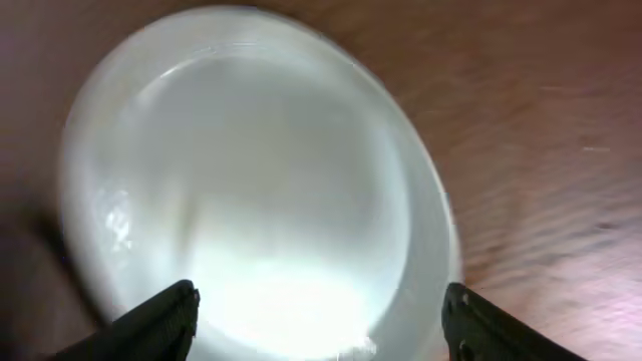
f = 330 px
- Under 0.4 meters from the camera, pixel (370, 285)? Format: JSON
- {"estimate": true}
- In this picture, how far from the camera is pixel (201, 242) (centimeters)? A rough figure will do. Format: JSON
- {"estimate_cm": 19}
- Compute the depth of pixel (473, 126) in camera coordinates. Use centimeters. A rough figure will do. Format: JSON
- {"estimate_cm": 14}
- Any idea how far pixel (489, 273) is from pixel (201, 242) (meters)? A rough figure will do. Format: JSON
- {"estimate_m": 0.15}
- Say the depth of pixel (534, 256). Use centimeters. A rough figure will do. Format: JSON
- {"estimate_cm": 14}
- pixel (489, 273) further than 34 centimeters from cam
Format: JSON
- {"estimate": false}
